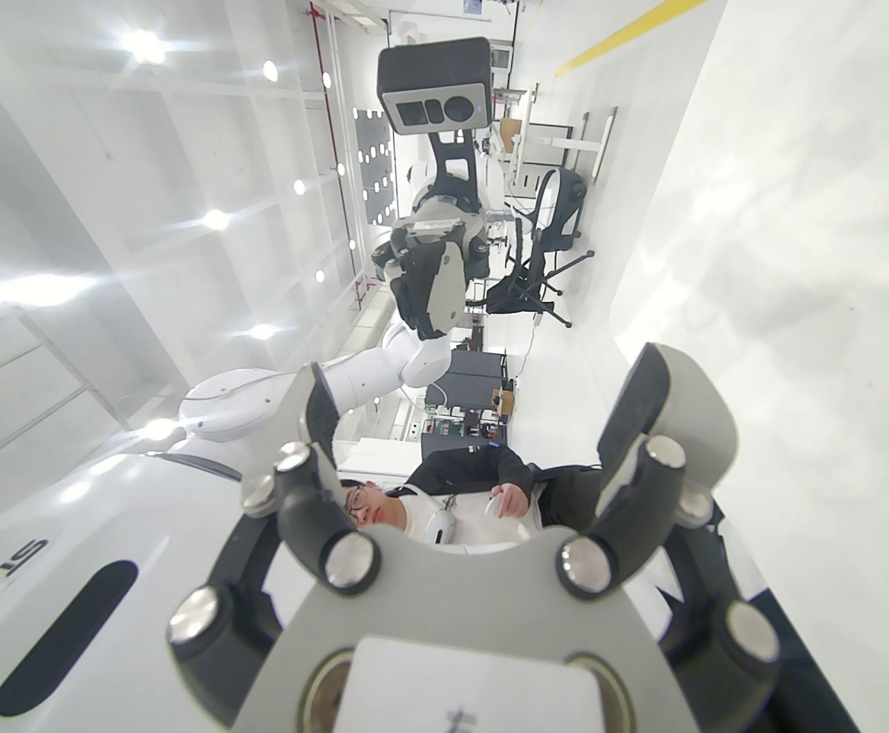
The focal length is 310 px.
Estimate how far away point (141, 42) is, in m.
3.142
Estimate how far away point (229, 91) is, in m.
3.941
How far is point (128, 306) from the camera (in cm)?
324.8
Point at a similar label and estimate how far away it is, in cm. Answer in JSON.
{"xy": [473, 688], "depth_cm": 4.6}
